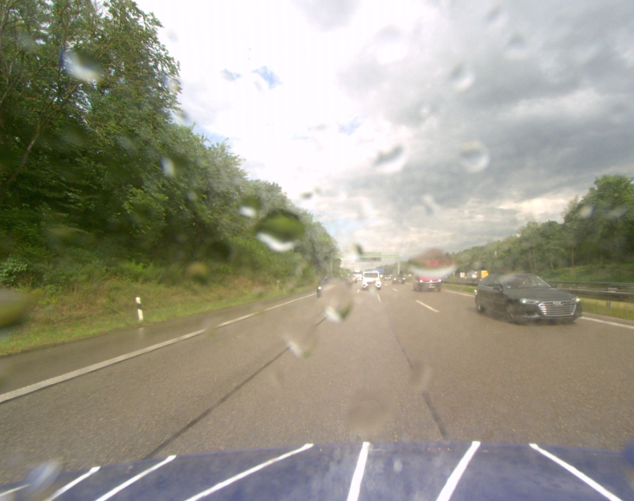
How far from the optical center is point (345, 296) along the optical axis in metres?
24.6

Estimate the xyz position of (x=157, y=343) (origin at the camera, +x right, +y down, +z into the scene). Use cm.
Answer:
(-419, 255, 938)

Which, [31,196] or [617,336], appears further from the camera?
[31,196]

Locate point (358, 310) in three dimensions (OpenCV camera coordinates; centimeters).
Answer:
(202, 280, 1484)

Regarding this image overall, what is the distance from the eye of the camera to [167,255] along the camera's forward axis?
26159mm

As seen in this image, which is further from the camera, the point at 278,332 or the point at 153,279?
the point at 153,279

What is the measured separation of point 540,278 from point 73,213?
231 ft

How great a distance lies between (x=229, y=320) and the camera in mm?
13626

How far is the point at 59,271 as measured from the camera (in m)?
15.0

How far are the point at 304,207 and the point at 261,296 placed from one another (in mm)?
54436

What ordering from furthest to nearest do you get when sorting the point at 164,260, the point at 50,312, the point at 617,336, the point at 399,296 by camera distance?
the point at 164,260, the point at 399,296, the point at 50,312, the point at 617,336

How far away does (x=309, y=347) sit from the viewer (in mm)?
7574

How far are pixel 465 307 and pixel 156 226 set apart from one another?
1904 cm

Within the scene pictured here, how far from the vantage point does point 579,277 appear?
147 feet

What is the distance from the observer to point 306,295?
91.9 feet

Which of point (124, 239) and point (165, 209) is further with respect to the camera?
point (124, 239)

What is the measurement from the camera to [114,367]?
701cm

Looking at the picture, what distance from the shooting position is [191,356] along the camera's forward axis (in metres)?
7.52

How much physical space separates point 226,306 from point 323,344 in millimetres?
13763

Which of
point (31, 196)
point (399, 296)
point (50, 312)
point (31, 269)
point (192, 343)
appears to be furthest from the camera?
point (399, 296)

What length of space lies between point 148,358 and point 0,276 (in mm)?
9506

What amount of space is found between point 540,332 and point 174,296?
1947 centimetres

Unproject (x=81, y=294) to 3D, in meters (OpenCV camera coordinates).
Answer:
(-9.30, 1.88, 14.74)
